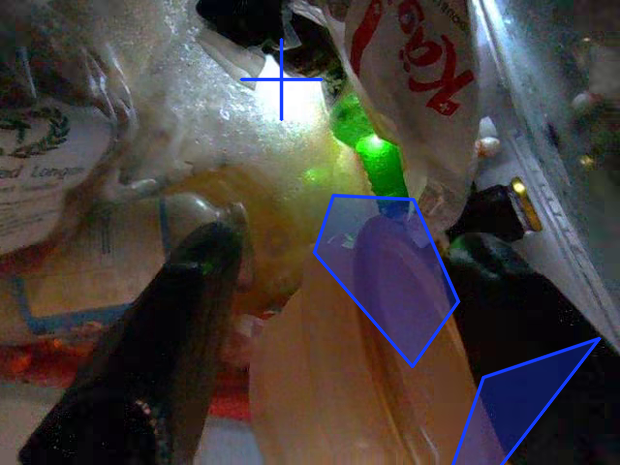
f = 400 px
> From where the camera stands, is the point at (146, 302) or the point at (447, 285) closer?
point at (146, 302)
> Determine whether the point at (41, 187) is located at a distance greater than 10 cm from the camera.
Yes
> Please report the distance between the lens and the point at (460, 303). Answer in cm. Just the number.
9.0
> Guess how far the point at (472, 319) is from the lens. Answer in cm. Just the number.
8.5
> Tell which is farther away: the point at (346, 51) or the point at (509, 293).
point at (346, 51)
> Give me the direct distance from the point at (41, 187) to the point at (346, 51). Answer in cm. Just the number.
15.3
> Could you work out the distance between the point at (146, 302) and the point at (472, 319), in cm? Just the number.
6.5
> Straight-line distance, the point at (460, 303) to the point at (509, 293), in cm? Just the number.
1.8
